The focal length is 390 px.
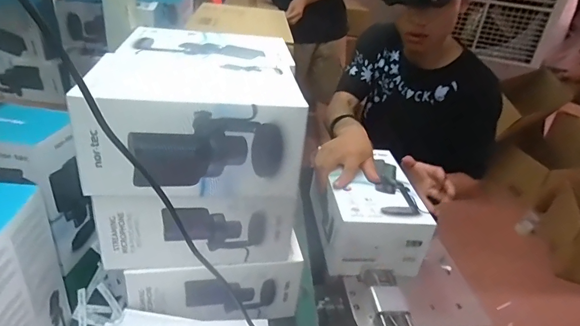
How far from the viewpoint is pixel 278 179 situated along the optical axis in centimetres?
44.4

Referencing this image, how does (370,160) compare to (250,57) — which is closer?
(250,57)

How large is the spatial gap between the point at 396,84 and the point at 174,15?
0.750 m

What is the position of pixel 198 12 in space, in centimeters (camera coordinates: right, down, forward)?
(-28.3, -46.8, 122.3)

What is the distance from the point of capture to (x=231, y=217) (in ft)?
1.571

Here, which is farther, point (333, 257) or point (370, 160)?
point (370, 160)

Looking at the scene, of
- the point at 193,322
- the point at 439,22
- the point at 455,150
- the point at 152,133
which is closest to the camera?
the point at 152,133

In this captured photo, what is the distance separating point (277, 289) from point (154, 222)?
20.0 cm

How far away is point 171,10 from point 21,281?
1049mm

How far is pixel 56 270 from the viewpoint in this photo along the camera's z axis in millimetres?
484

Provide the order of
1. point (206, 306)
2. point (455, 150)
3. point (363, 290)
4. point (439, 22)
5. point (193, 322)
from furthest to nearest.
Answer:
1. point (455, 150)
2. point (439, 22)
3. point (363, 290)
4. point (206, 306)
5. point (193, 322)

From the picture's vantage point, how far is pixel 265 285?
54.6 cm

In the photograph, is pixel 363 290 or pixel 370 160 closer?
pixel 363 290

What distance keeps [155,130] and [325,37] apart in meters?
1.582

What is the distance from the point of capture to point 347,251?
24.33 inches

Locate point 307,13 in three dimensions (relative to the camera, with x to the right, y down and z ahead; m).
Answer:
(0.077, -0.658, 1.734)

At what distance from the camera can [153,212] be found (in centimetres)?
45.5

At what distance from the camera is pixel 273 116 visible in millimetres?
405

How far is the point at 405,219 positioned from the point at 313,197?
21.2 cm

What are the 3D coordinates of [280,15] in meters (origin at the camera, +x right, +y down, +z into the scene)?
(-0.030, -0.466, 1.243)

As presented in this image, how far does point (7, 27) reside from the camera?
0.908 m

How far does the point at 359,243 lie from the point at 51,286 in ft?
1.370

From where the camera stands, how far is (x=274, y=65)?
0.514 m
